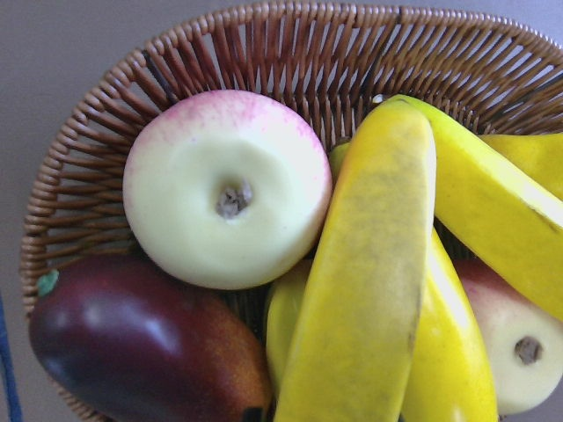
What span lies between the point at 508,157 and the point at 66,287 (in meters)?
0.20

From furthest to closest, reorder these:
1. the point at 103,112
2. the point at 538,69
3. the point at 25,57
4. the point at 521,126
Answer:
1. the point at 521,126
2. the point at 538,69
3. the point at 25,57
4. the point at 103,112

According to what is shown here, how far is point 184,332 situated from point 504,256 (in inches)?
5.40

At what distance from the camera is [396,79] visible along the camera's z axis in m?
0.21

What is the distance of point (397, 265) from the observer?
13.3cm

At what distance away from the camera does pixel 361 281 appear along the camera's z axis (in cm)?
13.3

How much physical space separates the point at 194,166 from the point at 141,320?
0.06 metres

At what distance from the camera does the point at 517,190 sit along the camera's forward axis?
16.7 cm

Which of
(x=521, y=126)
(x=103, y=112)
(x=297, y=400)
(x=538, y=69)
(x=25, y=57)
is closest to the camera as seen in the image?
(x=297, y=400)

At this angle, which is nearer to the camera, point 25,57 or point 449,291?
point 449,291

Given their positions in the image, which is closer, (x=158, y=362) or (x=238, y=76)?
(x=158, y=362)

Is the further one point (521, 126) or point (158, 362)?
point (521, 126)

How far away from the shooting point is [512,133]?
0.786 feet

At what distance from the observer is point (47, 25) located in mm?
179

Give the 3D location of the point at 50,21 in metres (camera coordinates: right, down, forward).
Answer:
(-0.102, -0.083, 0.179)

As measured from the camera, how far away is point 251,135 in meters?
0.14

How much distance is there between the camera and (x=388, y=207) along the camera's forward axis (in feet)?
0.45

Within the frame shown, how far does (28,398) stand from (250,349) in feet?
0.42

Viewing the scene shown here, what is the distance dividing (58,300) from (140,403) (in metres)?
0.05

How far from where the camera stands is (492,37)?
0.19 m

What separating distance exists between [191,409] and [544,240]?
15.6cm

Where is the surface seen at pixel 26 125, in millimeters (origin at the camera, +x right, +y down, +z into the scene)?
(-116, -38, 184)

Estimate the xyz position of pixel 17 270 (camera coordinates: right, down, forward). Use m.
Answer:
(-0.127, 0.029, 0.194)
